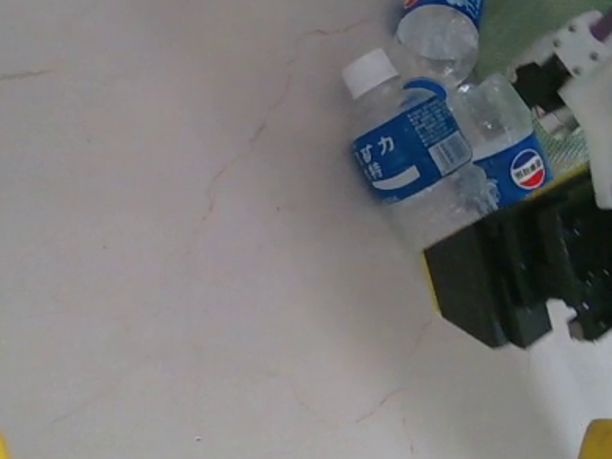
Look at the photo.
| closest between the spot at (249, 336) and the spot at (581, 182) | the spot at (581, 182) |
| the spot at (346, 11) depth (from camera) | 44.0 centimeters |
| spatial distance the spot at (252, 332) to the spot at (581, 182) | 17.8 centimeters |
